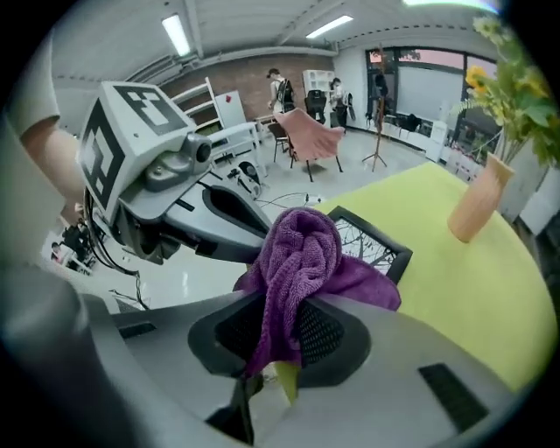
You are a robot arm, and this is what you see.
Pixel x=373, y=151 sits 2120 mm from the camera.
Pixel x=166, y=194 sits 100 mm from the camera.
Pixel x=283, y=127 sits 1308 mm from the camera.
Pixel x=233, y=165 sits 2642 mm from the camera.
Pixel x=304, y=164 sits 2050 mm from the camera.
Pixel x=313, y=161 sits 2052 mm from the camera.
